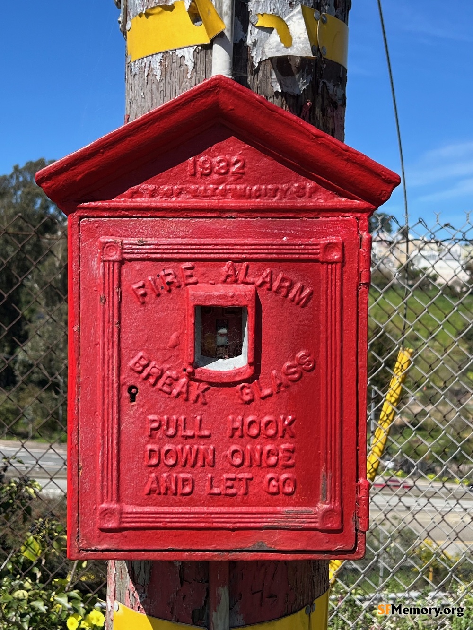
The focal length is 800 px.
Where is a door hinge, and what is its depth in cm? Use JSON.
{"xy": [363, 505], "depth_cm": 75.0}
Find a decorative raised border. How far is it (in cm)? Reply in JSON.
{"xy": [328, 375], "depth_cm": 74.1}
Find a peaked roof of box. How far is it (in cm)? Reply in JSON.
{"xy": [200, 121], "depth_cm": 72.4}
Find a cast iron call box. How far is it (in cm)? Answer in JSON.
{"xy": [218, 334], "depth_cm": 77.3}
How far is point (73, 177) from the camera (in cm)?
72.3
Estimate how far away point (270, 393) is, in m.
0.738
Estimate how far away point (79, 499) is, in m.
0.741
